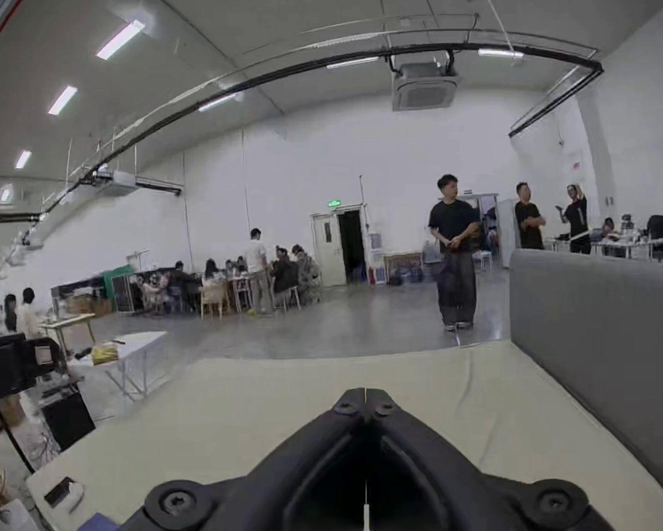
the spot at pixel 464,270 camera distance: 2.71 meters
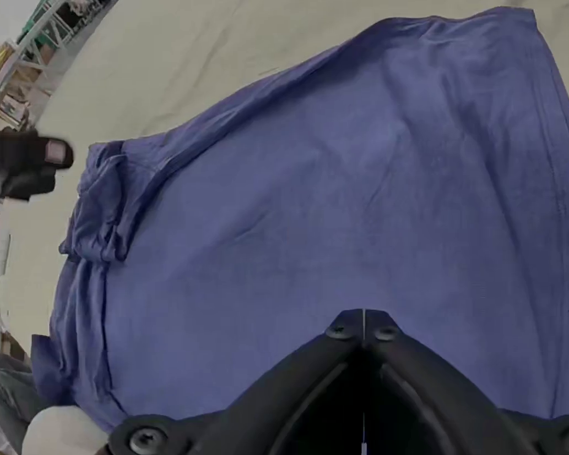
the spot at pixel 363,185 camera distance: 0.19 meters
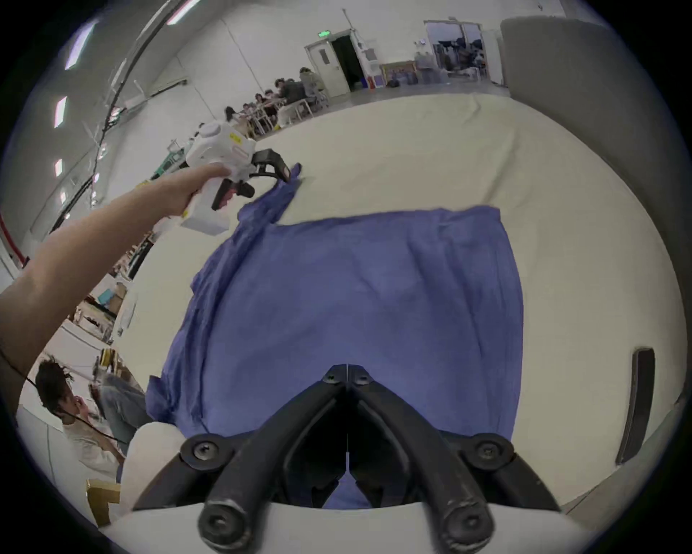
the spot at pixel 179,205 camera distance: 0.25 meters
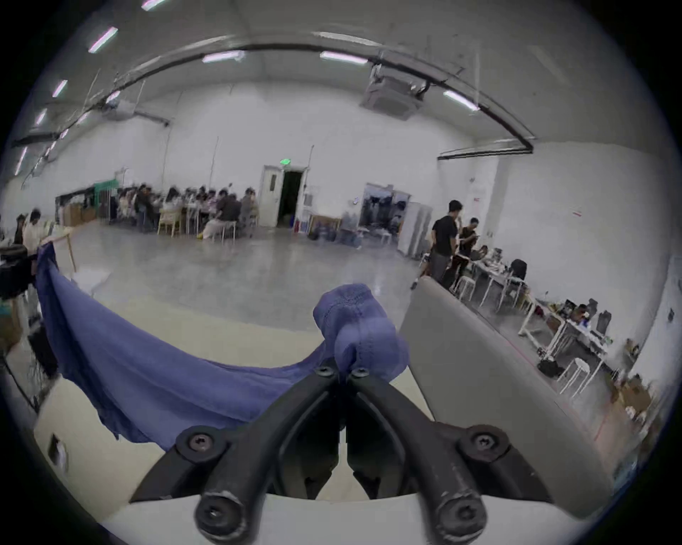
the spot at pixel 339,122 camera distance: 5.46 meters
